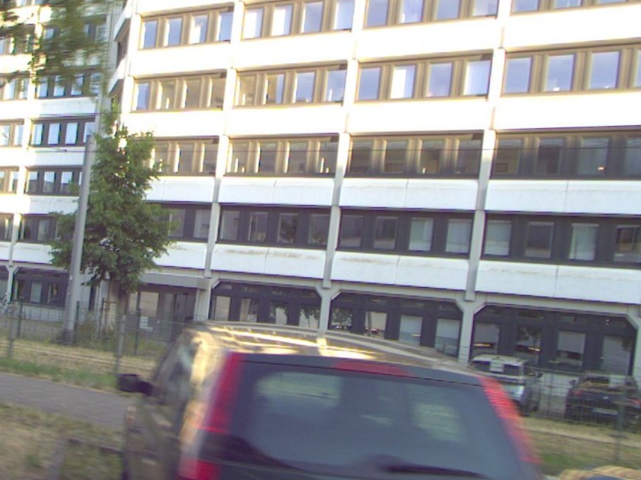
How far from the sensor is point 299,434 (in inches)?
108

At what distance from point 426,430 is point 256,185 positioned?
3267cm

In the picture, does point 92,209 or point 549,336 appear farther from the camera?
point 549,336

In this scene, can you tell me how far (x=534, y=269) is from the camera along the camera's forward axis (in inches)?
1218

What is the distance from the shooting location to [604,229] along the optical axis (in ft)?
101

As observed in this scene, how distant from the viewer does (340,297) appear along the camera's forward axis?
33.5 meters

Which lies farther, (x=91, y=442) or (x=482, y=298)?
(x=482, y=298)

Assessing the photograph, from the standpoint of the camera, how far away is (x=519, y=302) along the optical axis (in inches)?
1219

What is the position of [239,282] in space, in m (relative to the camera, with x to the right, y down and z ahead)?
(-3.84, 1.94, 35.15)

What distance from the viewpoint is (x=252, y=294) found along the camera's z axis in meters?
34.9

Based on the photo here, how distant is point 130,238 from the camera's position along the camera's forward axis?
27.5 metres

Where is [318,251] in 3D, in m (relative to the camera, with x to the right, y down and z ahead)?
(-0.19, 0.52, 33.93)

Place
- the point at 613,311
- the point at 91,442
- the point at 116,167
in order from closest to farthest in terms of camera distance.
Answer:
the point at 91,442 → the point at 116,167 → the point at 613,311

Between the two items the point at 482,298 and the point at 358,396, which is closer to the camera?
the point at 358,396

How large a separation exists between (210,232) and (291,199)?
4.36m

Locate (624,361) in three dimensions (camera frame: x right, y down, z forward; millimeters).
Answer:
(10956, 4441, 29743)

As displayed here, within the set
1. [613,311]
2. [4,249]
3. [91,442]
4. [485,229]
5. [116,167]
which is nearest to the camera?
[91,442]

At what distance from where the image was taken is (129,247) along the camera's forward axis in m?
26.2

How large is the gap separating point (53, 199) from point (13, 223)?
4.06 m

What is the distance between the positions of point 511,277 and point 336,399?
29170 mm

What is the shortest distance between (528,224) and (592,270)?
9.42 feet

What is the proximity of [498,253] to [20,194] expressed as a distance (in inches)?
1253

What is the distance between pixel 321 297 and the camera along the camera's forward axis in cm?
3380
